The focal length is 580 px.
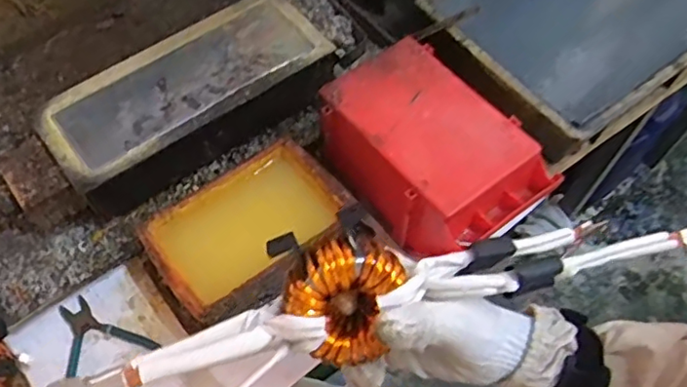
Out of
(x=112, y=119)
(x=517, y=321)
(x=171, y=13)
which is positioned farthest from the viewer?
(x=171, y=13)

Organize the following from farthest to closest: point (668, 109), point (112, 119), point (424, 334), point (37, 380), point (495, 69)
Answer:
point (668, 109) → point (495, 69) → point (112, 119) → point (37, 380) → point (424, 334)

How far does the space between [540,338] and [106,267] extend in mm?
481

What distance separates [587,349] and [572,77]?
3.332 ft

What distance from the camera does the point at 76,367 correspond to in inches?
23.57

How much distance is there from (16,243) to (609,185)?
159.5cm

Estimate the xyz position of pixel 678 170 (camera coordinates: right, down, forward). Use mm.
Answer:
(1013, -67, 1806)

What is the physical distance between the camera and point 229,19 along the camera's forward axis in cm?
74.5

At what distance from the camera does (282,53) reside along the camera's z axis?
72.0 centimetres

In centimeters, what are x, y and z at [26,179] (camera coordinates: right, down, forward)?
(-34.8, -1.4, 63.1)

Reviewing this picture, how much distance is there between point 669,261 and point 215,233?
1.434 meters

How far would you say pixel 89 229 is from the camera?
2.226 ft

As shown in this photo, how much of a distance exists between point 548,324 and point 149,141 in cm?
45.6

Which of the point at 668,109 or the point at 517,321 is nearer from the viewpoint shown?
the point at 517,321

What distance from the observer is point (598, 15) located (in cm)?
114.7

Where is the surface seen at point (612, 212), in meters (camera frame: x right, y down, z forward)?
(0.763, 0.056, 1.682)

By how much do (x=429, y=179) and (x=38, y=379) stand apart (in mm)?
456

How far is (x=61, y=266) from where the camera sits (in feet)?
2.146

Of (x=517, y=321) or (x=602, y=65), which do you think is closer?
(x=517, y=321)

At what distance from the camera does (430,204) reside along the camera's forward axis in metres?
0.575

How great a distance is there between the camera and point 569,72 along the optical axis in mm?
1286

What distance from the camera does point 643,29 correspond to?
1.103 metres

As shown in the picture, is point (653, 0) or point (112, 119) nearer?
point (112, 119)
